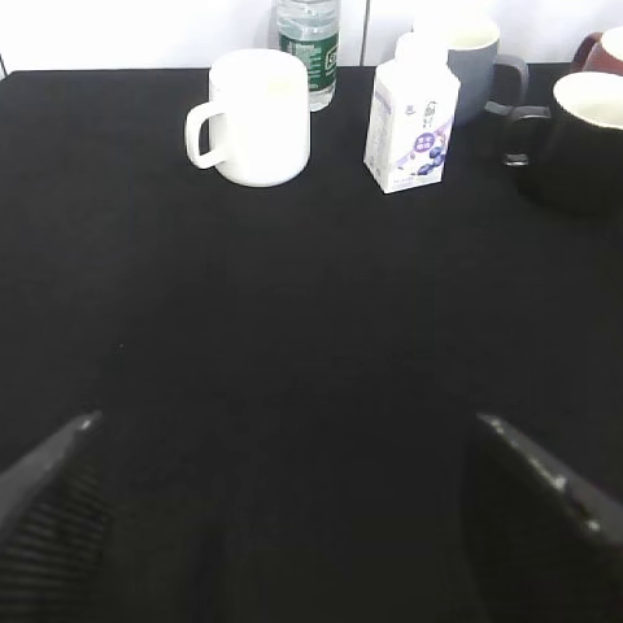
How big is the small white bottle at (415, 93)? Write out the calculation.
Physical span: about 11.7 cm
Opposite edges: (402, 188), (423, 36)
Apparent span = sqrt((423 - 402)^2 + (188 - 36)^2) = 153 px
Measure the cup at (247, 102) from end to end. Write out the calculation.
Physical span: about 10.8 cm
Opposite edges: (247, 49), (247, 184)
Apparent span = 184 - 49 = 135 px
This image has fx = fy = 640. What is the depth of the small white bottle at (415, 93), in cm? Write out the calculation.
Depth = focal length * physical span / apparent span = 640 * 11.7 / 153 = 48.9 cm
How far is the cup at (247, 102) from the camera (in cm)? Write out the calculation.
Depth = focal length * physical span / apparent span = 640 * 10.8 / 135 = 51.2 cm
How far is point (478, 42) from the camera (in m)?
0.569
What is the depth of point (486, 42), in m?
0.566
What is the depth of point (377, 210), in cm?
51.7
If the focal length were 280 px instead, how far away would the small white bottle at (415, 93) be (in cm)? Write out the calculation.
Depth = focal length * physical span / apparent span = 280 * 11.7 / 153 = 21.4 cm
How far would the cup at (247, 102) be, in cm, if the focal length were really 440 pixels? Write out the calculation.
Depth = focal length * physical span / apparent span = 440 * 10.8 / 135 = 35.2 cm
